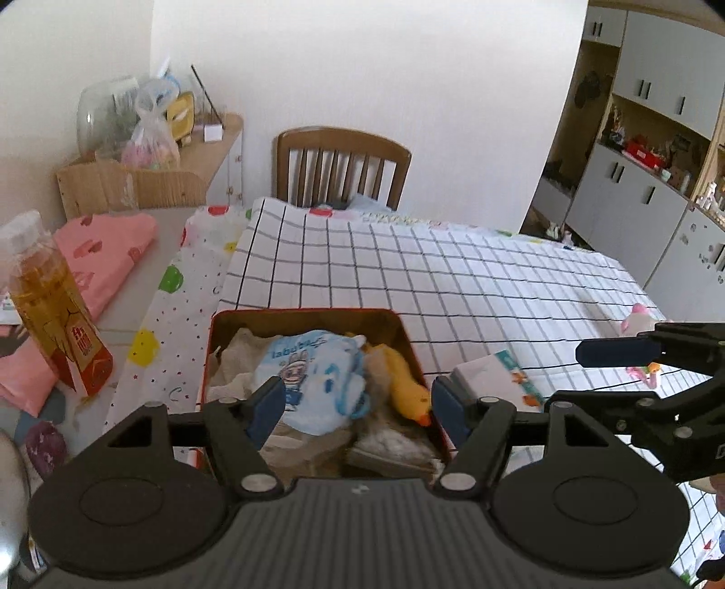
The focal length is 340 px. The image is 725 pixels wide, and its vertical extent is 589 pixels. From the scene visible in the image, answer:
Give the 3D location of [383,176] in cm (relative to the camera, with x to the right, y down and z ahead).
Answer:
(8.4, -44.0, 113.4)

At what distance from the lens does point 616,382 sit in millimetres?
384

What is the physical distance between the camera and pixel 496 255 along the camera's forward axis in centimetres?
58.8

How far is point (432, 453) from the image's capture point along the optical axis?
0.23m

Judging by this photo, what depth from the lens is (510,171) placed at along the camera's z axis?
1.29 m

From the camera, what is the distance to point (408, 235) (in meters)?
0.58

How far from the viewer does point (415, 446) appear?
233 millimetres

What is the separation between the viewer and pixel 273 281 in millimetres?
431

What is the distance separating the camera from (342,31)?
2.797 ft

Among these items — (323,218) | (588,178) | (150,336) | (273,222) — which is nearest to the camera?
(150,336)

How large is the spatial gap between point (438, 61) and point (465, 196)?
1.924 feet

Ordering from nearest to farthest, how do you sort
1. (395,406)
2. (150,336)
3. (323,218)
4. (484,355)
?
(395,406) → (150,336) → (484,355) → (323,218)

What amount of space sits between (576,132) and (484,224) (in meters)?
2.08

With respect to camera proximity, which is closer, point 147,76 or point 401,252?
point 401,252

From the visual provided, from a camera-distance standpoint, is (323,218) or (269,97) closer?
(323,218)

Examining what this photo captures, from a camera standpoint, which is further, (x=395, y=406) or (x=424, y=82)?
(x=424, y=82)

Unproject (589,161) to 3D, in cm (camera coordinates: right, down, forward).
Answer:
(186.9, -114.7, 211.2)

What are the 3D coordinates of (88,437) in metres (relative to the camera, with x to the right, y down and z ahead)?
(-0.256, 0.128, 0.225)

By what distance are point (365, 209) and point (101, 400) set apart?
3.111ft

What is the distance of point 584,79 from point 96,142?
3.57m

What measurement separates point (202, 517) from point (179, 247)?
1.616 ft

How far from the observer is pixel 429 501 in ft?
0.17

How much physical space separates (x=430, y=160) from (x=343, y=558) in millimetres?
1349
